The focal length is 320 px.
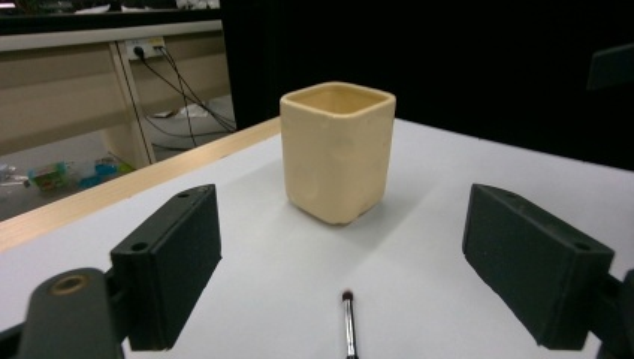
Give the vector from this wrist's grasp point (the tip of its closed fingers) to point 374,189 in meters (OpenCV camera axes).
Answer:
(0.045, 0.003, 0.193)

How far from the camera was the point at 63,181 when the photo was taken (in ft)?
5.229

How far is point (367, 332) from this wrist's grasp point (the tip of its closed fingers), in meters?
0.137

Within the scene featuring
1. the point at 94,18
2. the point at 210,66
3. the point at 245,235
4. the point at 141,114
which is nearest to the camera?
the point at 245,235

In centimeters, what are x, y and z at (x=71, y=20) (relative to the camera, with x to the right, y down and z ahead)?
(-79.5, -51.5, 104.4)

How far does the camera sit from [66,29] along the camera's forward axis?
1.035 metres

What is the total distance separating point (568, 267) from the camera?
0.211 feet

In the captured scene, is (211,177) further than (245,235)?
Yes

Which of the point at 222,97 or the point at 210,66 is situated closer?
the point at 210,66

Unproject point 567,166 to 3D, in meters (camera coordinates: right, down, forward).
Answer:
(0.314, -0.015, 0.399)

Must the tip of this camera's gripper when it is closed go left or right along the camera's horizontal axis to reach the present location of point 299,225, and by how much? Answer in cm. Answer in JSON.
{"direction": "left", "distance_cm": 2.5}

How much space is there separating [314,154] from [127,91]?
1439 millimetres

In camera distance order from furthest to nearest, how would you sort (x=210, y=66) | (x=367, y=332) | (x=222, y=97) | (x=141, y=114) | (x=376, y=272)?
(x=222, y=97) → (x=210, y=66) → (x=141, y=114) → (x=376, y=272) → (x=367, y=332)

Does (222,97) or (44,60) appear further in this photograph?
(222,97)

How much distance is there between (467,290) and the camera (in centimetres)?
23.8

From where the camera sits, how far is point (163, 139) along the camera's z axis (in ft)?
6.266

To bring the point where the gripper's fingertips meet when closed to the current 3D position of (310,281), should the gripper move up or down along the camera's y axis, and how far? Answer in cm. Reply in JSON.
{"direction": "down", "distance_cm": 7.2}

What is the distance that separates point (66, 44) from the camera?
3.677 feet

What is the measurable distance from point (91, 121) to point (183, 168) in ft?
3.978

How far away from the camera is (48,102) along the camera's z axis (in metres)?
1.219

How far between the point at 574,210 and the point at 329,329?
0.287 m

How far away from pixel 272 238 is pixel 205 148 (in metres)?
0.263

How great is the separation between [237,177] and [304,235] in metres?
0.134

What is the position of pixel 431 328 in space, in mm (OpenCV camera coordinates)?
(77, 99, 213)

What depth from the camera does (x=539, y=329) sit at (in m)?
0.072

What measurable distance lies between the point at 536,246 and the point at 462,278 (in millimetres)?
197

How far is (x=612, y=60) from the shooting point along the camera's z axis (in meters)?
0.214
